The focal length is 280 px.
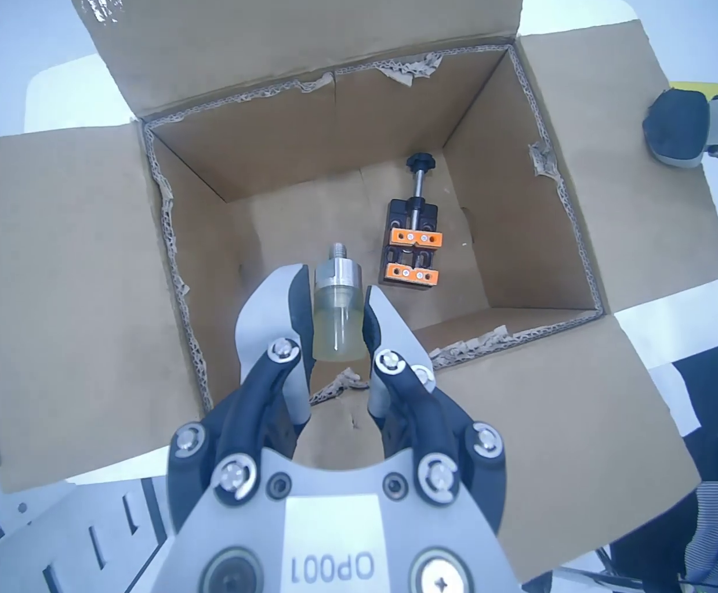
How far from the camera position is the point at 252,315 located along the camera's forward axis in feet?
0.318

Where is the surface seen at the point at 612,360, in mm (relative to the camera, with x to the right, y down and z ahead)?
(174, 44, 189)

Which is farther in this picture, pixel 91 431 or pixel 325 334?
pixel 91 431

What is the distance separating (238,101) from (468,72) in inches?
7.73

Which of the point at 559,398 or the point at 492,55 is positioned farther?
the point at 492,55

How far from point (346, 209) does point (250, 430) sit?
32.1cm

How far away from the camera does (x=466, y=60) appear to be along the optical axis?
21.9 centimetres

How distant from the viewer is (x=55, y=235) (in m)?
0.156

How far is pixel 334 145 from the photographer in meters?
0.293

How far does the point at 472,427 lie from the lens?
75mm

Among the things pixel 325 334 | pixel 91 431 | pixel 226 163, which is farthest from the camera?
pixel 226 163

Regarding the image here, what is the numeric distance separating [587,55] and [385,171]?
8.53 inches

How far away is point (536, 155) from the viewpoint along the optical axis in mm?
225

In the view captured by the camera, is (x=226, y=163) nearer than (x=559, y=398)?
No

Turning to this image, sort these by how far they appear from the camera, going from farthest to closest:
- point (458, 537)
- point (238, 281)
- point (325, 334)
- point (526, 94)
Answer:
point (238, 281) → point (526, 94) → point (325, 334) → point (458, 537)

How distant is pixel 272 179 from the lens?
323 millimetres

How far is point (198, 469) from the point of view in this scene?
2.44 inches

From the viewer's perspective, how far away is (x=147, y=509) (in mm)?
837

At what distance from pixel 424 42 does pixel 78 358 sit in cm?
32.7

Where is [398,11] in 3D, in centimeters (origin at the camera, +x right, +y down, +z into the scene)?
(2.8, -19.9, 18.1)

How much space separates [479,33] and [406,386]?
27.3 cm

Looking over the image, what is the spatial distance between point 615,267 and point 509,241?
0.100 metres

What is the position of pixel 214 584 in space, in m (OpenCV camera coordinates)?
(-0.025, 0.051, 0.045)
